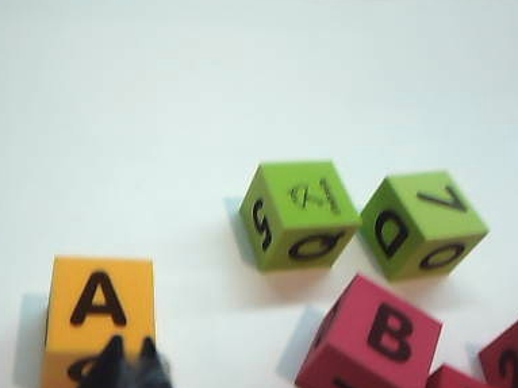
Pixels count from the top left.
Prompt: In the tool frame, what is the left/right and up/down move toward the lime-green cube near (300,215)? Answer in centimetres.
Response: right by 7.3 / down by 14.9

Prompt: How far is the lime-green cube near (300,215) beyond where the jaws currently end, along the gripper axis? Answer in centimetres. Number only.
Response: 22.5

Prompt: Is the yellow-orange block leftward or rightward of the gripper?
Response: left

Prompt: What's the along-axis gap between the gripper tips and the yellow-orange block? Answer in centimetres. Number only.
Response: 15.3

